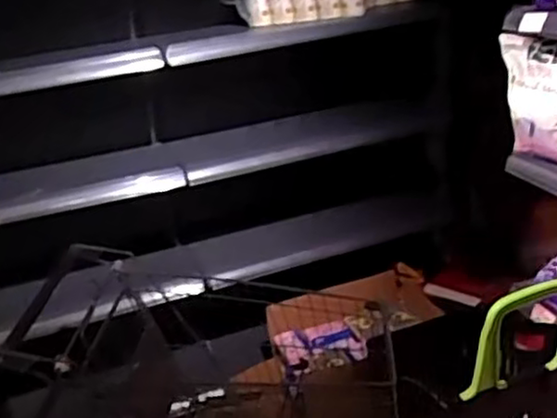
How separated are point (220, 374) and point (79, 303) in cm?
50.1

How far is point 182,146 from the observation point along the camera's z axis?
211.3cm

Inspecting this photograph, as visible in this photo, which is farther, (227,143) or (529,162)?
(227,143)

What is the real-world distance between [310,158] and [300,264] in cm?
32.2

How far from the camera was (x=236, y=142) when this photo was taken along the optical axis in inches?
82.22

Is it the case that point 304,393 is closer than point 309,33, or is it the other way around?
point 304,393

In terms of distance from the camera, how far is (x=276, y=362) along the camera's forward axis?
2030 mm

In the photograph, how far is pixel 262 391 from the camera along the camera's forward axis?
1764 mm

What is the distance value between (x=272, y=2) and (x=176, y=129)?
52.8 centimetres

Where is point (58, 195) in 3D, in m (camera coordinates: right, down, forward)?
(-0.604, -0.039, 1.937)

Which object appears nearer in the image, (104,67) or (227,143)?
(104,67)

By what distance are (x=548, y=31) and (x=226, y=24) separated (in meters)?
1.016

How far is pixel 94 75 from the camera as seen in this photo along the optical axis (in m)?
1.789

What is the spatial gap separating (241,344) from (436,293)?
2.185ft

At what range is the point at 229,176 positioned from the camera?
6.542 ft

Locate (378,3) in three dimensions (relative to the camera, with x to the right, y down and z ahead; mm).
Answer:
(296, -608, 2032)

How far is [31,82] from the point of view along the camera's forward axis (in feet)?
5.734

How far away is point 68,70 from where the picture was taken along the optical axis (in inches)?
69.63

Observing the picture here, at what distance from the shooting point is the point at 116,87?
2079 millimetres

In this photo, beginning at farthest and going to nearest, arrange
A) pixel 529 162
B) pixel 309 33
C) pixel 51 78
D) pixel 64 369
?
pixel 309 33, pixel 51 78, pixel 529 162, pixel 64 369

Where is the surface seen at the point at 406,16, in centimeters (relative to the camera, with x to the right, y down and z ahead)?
(37.6, -56.7, 202.0)

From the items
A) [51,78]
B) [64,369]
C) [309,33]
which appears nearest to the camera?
[64,369]

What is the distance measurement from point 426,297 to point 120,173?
1068 millimetres
